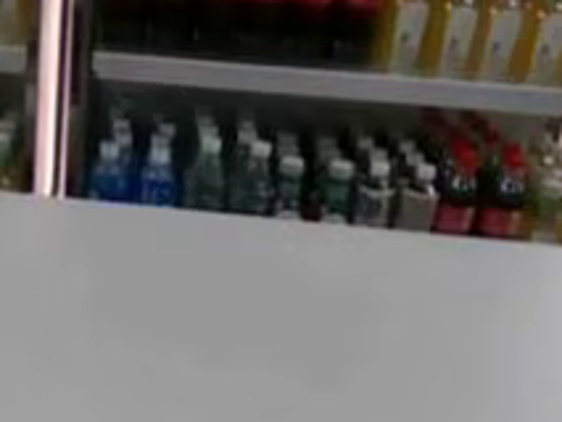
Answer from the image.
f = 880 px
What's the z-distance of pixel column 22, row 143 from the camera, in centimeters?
Close to 144.5 centimeters.
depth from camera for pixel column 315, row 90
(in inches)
Roughly 55.2 inches from the viewpoint.
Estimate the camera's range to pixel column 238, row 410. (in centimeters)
It's 41.1 centimeters away.
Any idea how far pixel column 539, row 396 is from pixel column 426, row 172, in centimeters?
It comes to 104.3 centimeters.
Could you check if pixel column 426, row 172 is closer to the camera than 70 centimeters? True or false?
False
